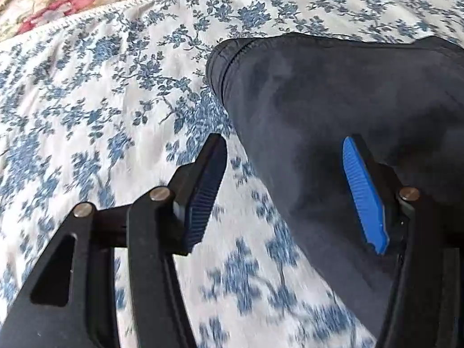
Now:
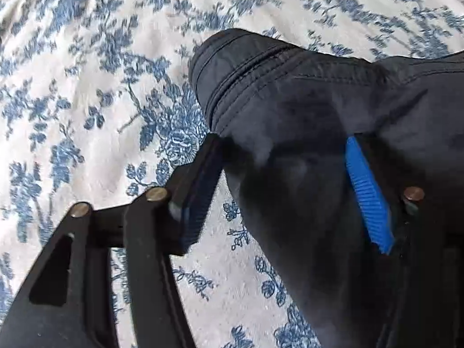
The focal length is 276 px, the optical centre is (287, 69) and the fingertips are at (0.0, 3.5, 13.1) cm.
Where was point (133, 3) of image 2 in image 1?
[157, 42]
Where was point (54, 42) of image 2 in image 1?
[98, 73]
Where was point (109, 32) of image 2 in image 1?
[142, 63]
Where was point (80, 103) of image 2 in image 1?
[128, 110]
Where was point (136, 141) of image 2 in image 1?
[171, 128]
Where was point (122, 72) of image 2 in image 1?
[157, 89]
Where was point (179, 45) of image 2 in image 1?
[196, 68]
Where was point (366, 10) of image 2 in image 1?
[330, 32]
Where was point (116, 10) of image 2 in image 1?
[145, 48]
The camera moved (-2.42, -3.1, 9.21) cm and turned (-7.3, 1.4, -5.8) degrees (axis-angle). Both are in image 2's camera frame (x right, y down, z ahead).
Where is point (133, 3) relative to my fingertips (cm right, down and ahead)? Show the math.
In image 1: (157, 42)
Lens distortion: too large to triangulate
Depth ~ 23.7 cm
Right of the camera ~ -15.2 cm
Down from the camera ~ -6.5 cm
Offset = (right, down, depth) - fingertips = (-15.2, -6.5, 23.7) - (0.0, 3.5, 13.1) = (-15.2, -10.0, 10.6) cm
Between the fingers? no
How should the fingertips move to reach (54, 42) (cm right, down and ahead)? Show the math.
In image 1: (98, 73)
Lens distortion: too large to triangulate
Depth ~ 18.9 cm
Right of the camera ~ -21.9 cm
Down from the camera ~ -2.5 cm
Offset = (right, down, depth) - fingertips = (-21.9, -2.5, 18.9) - (0.0, 3.5, 13.1) = (-21.9, -6.0, 5.8) cm
Between the fingers? no
